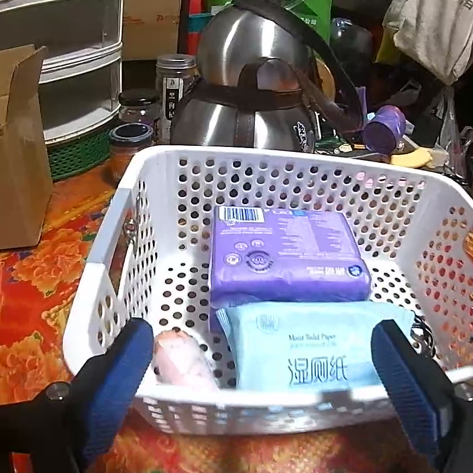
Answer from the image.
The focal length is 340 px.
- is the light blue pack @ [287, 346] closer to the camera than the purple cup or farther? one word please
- Closer.
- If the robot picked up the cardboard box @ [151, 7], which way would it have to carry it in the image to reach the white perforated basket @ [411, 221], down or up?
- Down.
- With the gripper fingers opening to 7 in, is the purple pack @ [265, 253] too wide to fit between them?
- No.
